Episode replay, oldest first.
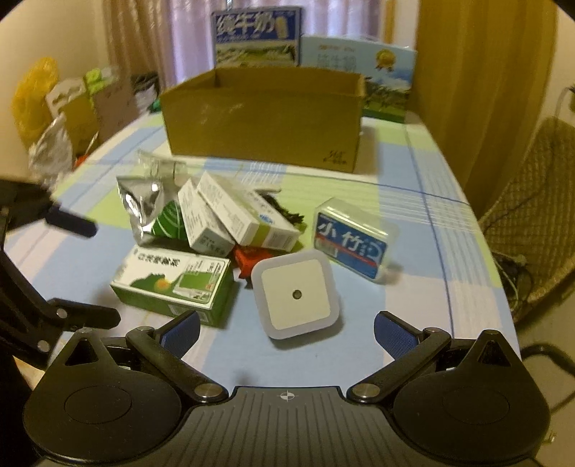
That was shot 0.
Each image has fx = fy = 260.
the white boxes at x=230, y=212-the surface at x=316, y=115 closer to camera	the white boxes at x=230, y=212
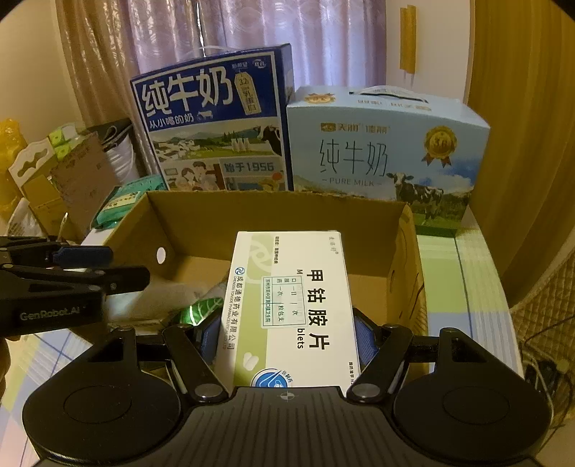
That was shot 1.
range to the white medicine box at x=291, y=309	12.6 cm
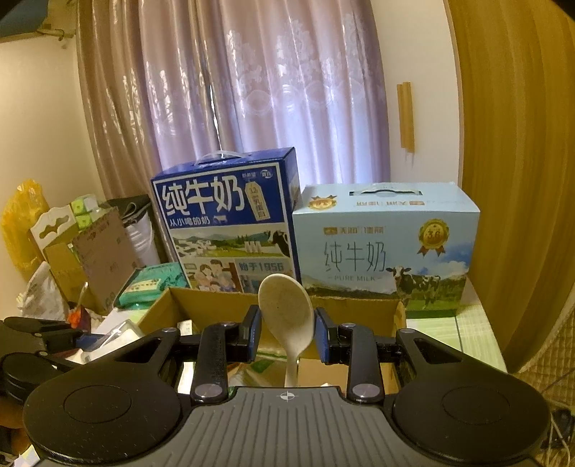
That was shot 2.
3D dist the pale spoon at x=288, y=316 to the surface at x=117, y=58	177.2 cm
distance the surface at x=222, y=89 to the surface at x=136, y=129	58.2 cm
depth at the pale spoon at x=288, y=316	13.2 cm
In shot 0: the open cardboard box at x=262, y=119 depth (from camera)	36.9 cm
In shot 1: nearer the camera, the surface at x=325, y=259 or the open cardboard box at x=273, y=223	the surface at x=325, y=259
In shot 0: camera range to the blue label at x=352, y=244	25.2 cm
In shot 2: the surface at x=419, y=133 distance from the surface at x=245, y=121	85.8 cm
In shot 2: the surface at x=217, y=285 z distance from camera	47.1 cm
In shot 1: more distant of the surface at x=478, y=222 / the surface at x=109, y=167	the surface at x=109, y=167
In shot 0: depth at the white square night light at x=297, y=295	20.7 cm
